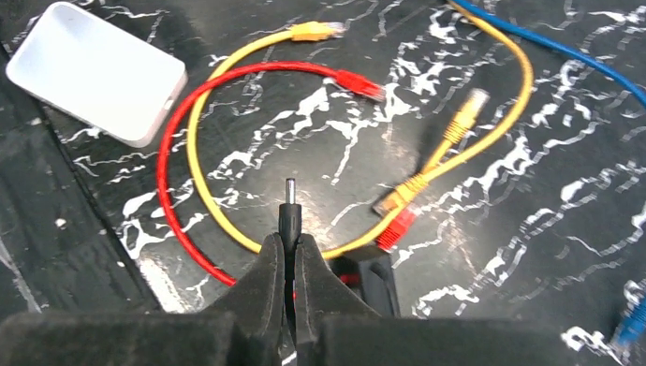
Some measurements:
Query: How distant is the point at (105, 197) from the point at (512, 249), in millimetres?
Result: 326 millimetres
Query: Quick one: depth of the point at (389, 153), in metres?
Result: 0.338 metres
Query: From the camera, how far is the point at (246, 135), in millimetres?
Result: 314 millimetres
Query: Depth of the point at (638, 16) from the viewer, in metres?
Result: 0.418 metres
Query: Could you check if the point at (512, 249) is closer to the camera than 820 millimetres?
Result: yes
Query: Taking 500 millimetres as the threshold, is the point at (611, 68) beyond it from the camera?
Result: no
